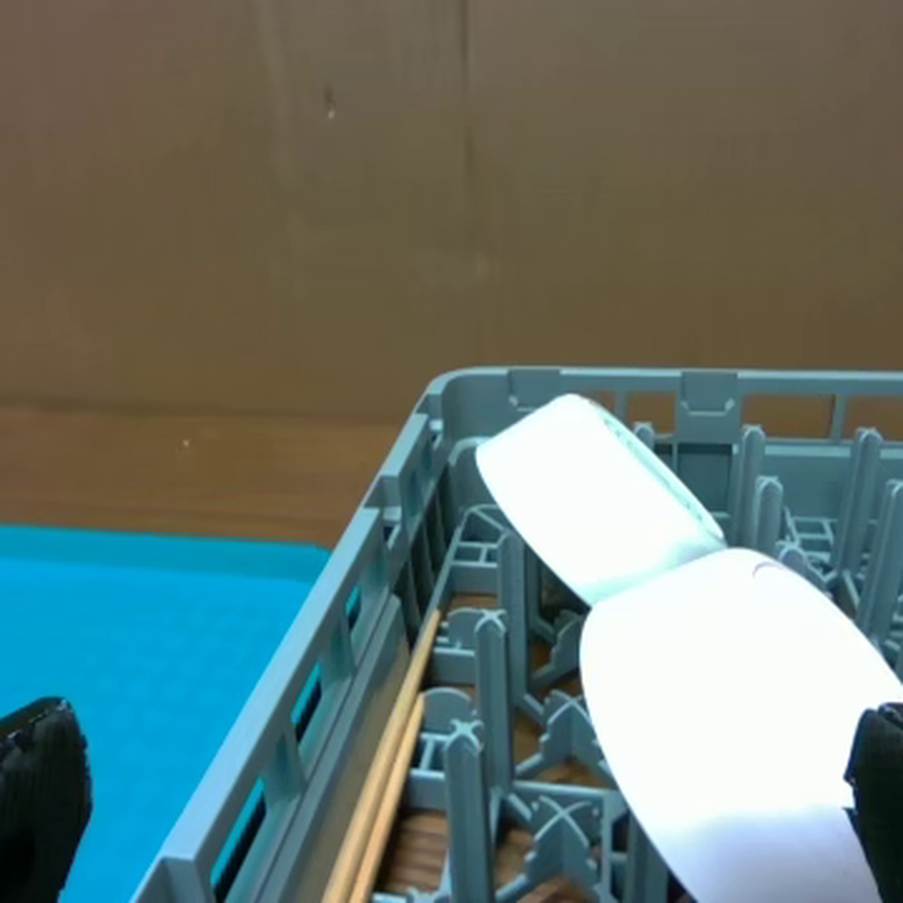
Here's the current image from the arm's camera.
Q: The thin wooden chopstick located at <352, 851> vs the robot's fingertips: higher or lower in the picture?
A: Lower
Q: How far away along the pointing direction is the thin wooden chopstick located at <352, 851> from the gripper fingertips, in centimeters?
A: 11.7 centimeters
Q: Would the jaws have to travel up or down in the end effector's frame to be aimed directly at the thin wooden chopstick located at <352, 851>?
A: Down
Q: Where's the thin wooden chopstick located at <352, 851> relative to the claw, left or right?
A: Left
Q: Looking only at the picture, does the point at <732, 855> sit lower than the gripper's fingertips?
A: Yes
